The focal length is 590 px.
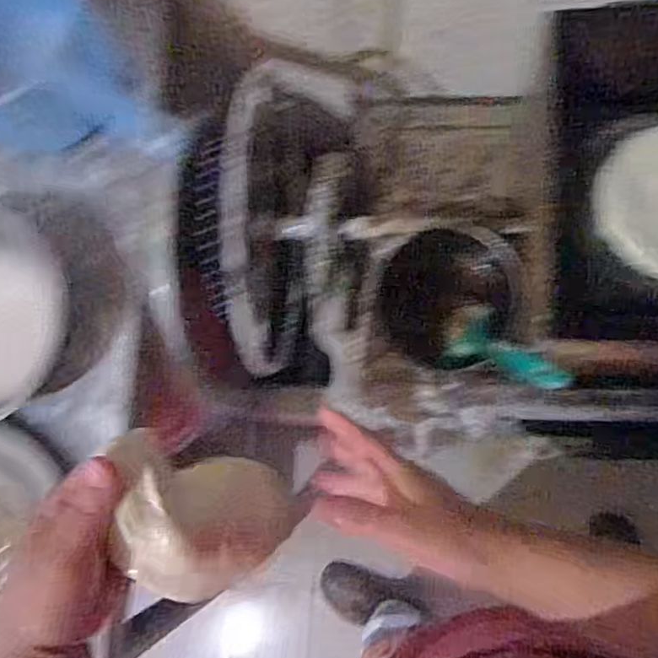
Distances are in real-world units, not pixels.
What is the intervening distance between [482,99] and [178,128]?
35.2 centimetres

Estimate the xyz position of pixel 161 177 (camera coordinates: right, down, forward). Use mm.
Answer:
(-172, -156, 640)

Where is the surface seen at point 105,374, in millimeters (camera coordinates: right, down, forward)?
(-210, 44, 574)

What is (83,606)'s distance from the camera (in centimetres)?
32.4

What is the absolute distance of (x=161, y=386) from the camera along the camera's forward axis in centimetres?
61.0

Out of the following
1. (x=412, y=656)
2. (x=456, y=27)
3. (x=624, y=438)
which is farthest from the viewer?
(x=624, y=438)

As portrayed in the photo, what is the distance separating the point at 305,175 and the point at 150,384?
0.277m

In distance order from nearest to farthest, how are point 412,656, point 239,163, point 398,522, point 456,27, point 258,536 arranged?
point 398,522 < point 258,536 < point 239,163 < point 412,656 < point 456,27

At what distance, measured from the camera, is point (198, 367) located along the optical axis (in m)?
0.659

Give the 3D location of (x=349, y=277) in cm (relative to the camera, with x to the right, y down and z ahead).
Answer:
(2.3, -5.3, 62.9)

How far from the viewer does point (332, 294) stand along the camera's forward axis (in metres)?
0.636

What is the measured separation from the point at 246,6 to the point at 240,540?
0.550 m

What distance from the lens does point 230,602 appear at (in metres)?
1.242

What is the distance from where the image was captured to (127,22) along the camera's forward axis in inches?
23.89

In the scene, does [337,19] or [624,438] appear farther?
[624,438]

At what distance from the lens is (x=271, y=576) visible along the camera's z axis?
1256mm

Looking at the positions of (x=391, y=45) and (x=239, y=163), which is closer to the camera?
(x=239, y=163)

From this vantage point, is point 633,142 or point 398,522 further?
point 633,142

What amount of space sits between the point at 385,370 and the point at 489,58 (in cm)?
36.5

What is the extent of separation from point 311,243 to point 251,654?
989mm

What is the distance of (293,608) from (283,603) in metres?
0.023

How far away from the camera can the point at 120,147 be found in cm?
62.1

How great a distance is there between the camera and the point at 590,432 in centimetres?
75.7
